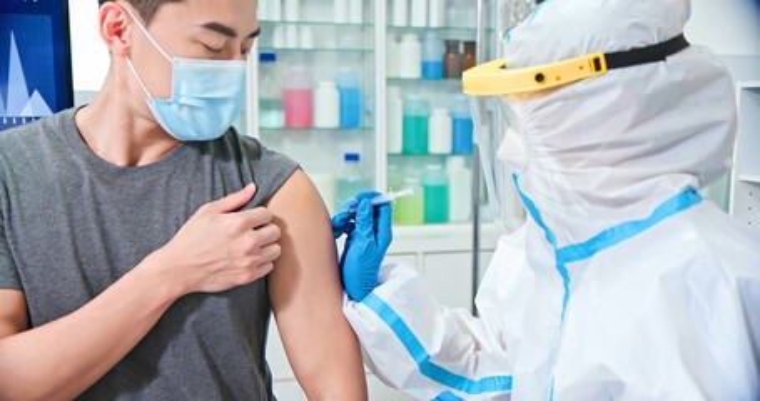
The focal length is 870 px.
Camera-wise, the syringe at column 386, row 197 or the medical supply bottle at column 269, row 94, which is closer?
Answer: The syringe, by the look of it.
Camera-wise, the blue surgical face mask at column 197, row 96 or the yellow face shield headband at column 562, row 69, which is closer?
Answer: The yellow face shield headband, by the look of it.
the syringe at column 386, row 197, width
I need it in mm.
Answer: It's about 10 millimeters across.
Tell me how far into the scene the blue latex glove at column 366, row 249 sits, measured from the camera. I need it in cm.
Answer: 95.3 centimeters from the camera.
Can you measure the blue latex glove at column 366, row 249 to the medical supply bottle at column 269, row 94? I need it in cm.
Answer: It comes to 121.7 centimeters.
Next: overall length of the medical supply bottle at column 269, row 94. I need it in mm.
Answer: Probably 178 millimeters.
